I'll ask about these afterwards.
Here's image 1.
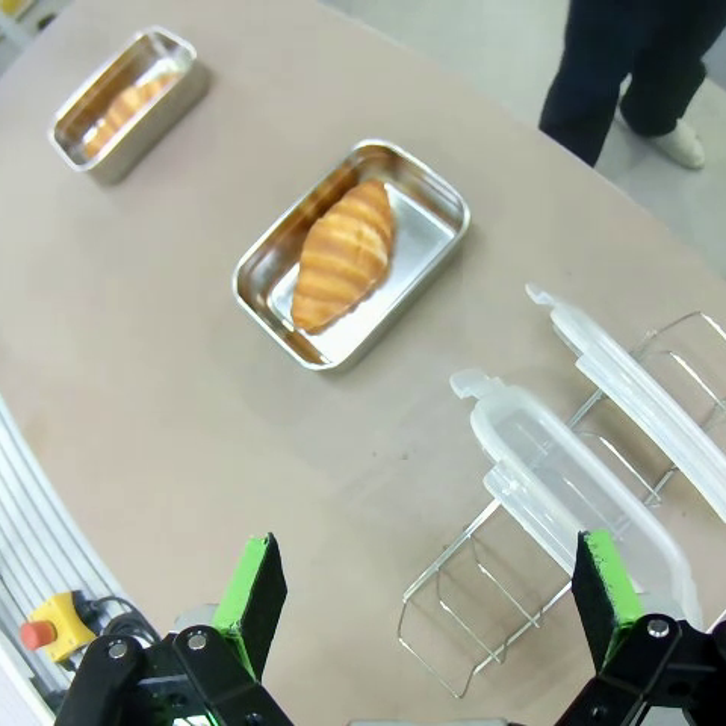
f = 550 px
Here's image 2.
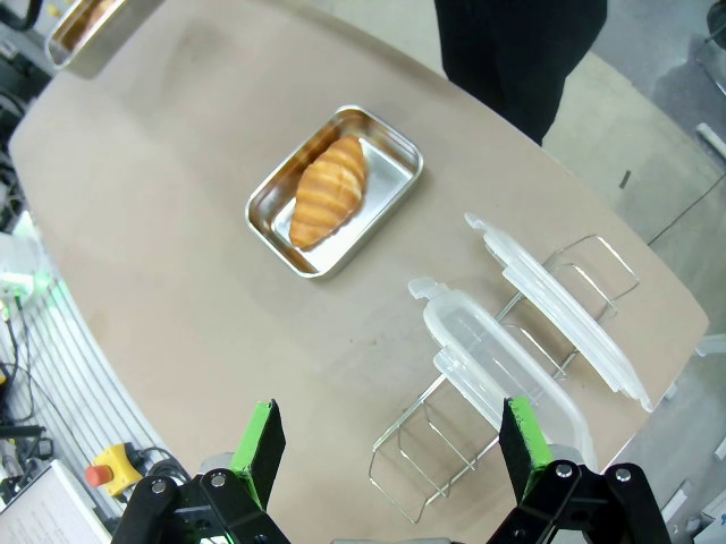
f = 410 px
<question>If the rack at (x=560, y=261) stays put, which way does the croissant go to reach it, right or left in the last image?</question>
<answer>right</answer>
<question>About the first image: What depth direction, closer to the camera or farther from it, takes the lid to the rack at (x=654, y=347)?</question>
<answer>farther</answer>
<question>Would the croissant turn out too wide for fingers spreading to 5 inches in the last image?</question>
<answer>No.</answer>
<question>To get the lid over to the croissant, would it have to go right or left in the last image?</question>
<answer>left</answer>
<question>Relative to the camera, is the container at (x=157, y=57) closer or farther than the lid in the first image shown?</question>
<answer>farther</answer>
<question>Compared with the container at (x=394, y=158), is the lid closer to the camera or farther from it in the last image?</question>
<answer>closer</answer>
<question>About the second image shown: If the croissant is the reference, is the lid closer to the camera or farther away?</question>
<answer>closer</answer>
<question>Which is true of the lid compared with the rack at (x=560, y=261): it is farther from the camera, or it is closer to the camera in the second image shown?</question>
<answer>closer</answer>
